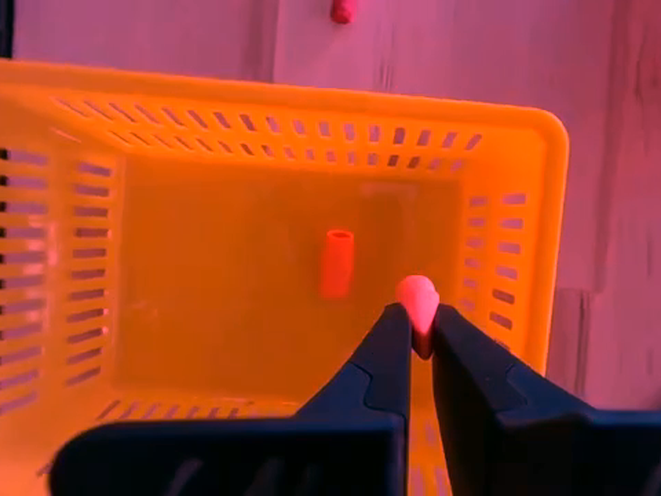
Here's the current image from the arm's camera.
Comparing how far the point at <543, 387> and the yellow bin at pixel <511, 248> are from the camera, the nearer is the point at <543, 387>.
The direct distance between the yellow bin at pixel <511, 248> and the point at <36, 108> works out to 5.3 inches.
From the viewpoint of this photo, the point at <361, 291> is 6.5 inches away.
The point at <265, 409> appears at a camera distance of 6.6 inches.
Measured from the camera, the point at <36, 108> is 5.1 inches away.
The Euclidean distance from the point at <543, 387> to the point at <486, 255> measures 3.1 inches.
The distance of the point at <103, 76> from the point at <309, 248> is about 3.2 inches.
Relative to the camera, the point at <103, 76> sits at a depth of 4.5 inches.
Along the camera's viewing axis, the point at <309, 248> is 6.5 inches out.
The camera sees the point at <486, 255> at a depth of 5.4 inches.
